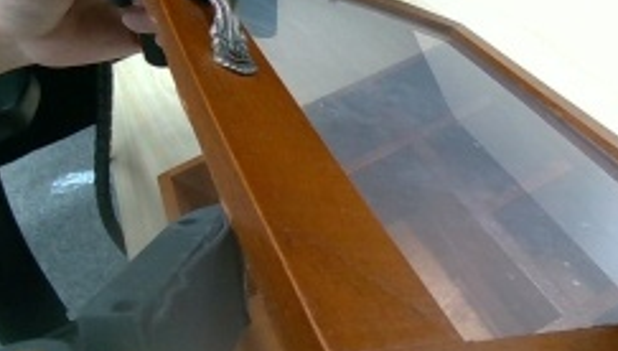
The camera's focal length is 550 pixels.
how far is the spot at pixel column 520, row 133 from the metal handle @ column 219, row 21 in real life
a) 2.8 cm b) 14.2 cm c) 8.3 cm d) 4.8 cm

b

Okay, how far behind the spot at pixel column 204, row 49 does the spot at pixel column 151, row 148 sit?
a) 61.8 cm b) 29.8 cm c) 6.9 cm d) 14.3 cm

b

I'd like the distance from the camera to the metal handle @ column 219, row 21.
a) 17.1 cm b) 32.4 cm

a

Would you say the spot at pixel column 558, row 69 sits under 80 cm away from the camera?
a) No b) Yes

b

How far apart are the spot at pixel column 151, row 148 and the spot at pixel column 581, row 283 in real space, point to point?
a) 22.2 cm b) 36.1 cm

b

